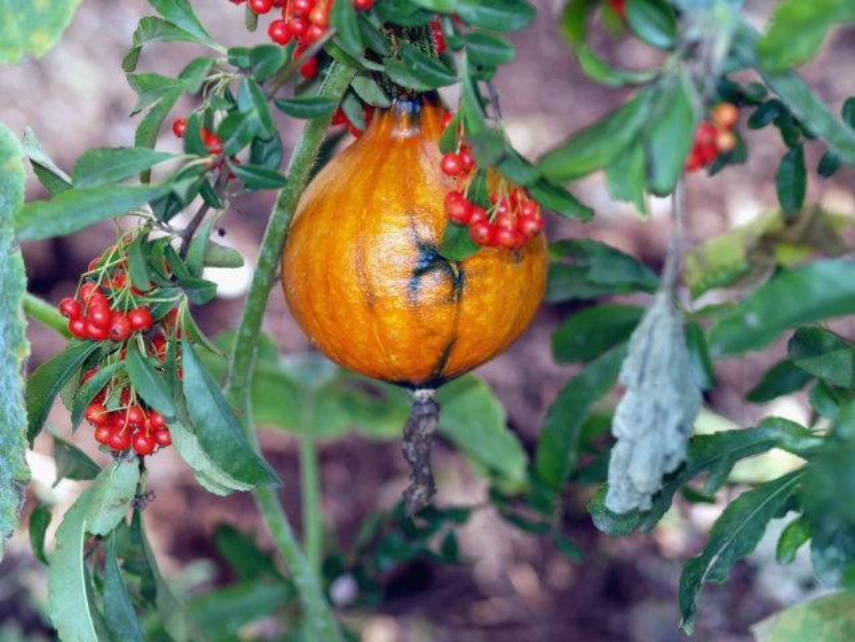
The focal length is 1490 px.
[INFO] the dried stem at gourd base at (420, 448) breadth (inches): 0.4
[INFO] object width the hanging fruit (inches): 3.6
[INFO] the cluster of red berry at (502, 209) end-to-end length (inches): 1.9
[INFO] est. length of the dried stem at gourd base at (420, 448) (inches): 1.9
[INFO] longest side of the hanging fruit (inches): 5.4
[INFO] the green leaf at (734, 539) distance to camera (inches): 20.4
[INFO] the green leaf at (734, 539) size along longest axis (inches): 2.7
